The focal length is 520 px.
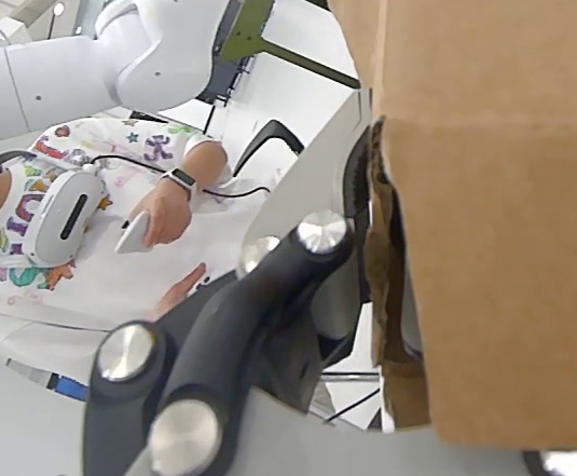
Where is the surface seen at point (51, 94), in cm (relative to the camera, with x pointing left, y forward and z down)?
(23.5, 54.1, -14.2)

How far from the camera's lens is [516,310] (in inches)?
2.46

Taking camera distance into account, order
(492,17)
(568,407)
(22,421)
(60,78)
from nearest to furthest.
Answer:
(568,407), (492,17), (22,421), (60,78)

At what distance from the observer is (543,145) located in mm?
65

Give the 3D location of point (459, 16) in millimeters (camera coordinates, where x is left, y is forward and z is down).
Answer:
(-30, 84, -39)

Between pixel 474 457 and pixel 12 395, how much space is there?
49.2 cm

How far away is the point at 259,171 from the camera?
107.7 cm

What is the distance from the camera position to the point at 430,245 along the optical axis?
65 mm

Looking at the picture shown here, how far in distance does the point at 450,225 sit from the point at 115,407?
0.161ft

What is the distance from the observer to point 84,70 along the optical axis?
54.1cm

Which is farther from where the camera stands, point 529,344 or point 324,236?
point 324,236

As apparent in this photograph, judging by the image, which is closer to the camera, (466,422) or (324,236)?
(466,422)

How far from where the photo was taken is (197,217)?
953mm

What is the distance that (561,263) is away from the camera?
6.2 cm

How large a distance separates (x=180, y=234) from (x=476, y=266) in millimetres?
898

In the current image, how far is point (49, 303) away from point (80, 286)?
4.7 cm

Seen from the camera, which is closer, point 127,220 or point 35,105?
point 35,105

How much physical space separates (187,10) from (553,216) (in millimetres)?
463

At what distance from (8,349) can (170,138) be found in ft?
1.293

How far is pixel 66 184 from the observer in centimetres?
91.4

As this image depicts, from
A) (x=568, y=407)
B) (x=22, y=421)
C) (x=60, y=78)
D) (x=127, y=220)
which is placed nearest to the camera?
(x=568, y=407)

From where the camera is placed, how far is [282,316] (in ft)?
0.274

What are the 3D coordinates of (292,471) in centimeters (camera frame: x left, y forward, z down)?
(-0.1, 6.9, 2.6)
